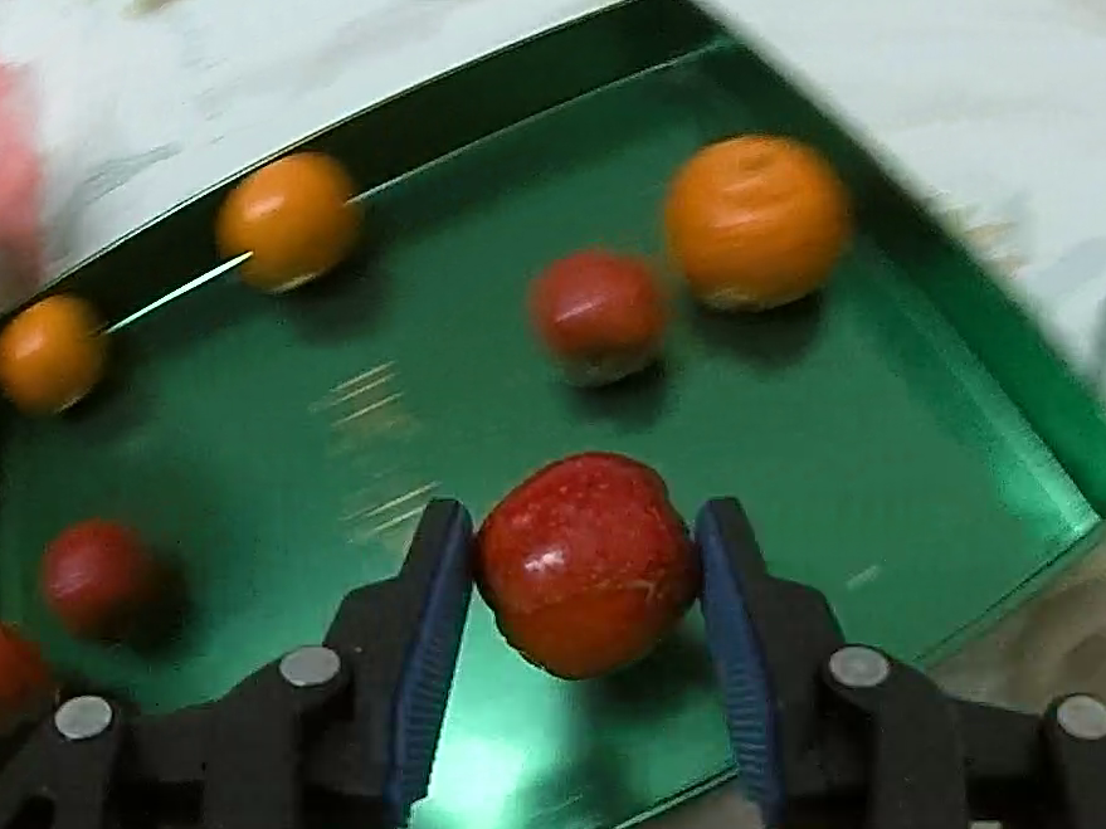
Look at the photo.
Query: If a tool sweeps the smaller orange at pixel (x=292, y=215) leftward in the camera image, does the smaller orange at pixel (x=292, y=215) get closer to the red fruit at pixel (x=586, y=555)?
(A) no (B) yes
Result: A
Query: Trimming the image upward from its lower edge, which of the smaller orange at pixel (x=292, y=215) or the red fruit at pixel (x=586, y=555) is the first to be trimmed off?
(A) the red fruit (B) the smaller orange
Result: A
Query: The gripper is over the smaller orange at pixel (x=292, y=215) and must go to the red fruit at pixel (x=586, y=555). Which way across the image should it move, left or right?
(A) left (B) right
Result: B
